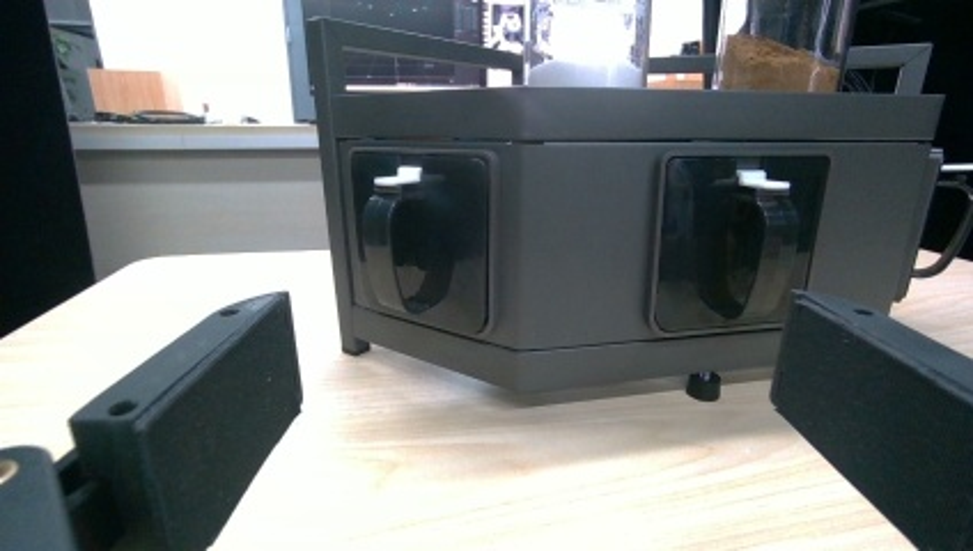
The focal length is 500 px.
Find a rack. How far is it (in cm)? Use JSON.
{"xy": [597, 230], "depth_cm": 17.9}
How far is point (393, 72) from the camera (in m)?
1.820
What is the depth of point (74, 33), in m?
3.310
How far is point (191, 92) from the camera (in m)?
3.366
